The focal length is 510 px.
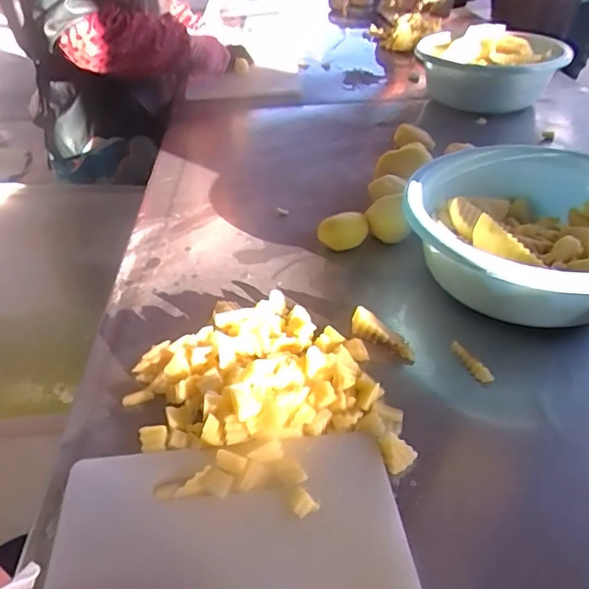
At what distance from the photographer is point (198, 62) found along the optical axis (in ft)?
3.720

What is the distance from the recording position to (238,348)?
487 millimetres

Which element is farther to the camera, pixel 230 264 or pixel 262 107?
pixel 262 107

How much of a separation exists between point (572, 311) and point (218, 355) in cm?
33.5

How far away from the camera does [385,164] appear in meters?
0.747

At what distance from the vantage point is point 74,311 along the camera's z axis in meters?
1.217

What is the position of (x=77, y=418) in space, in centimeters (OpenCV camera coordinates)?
(-19.8, 11.4, 45.2)

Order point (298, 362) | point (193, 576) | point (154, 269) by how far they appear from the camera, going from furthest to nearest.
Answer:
point (154, 269) > point (298, 362) > point (193, 576)

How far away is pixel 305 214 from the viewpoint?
0.710 metres

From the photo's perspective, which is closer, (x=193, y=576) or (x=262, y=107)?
(x=193, y=576)

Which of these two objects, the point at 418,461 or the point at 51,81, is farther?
the point at 51,81

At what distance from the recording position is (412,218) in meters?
0.523

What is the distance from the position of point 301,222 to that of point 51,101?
748mm

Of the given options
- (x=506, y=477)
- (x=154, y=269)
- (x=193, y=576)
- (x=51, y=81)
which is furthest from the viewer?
(x=51, y=81)

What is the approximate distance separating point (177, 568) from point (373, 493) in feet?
0.510

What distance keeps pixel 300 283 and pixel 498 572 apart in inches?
13.79

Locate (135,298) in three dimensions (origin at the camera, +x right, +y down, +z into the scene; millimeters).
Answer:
(-186, 5, 584)

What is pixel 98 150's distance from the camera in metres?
1.117

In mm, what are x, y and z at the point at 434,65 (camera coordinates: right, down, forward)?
(251, -411, 940)

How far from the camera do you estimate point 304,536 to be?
0.364 metres

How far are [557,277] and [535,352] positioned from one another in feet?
0.368

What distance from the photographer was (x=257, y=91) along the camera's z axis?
1.155 metres

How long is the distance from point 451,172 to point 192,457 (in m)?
0.466
